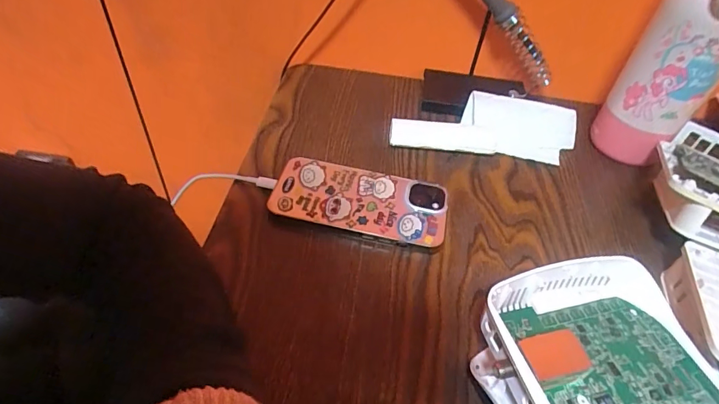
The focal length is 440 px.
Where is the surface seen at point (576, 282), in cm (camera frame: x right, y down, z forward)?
(14.3, 5.3, 29.0)

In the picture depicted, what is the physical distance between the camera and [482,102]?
437mm

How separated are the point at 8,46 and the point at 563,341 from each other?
0.76 meters

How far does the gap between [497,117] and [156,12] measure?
1.380 feet

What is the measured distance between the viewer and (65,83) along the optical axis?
65.6 centimetres

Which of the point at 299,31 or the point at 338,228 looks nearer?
the point at 338,228

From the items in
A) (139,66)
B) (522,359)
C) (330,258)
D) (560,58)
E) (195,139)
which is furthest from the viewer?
(195,139)

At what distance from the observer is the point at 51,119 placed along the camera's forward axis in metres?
0.69

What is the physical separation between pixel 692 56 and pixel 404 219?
0.26 m

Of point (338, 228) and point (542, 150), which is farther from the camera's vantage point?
point (542, 150)

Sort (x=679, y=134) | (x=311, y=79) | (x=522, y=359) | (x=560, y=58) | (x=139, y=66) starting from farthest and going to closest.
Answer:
(x=139, y=66) → (x=311, y=79) → (x=560, y=58) → (x=679, y=134) → (x=522, y=359)

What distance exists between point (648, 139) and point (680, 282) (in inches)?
5.54

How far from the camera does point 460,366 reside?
28.3 centimetres

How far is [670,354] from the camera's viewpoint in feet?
0.88

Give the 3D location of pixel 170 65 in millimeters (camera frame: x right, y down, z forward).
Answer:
(-257, -186, 598)

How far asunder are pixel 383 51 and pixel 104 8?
0.37 m

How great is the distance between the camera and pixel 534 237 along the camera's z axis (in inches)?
14.25

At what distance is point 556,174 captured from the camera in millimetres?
409

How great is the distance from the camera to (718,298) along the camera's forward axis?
287 mm

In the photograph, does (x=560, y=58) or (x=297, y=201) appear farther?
(x=560, y=58)

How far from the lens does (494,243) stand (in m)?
0.35

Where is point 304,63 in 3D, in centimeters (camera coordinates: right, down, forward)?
(-6.0, -15.2, 48.4)
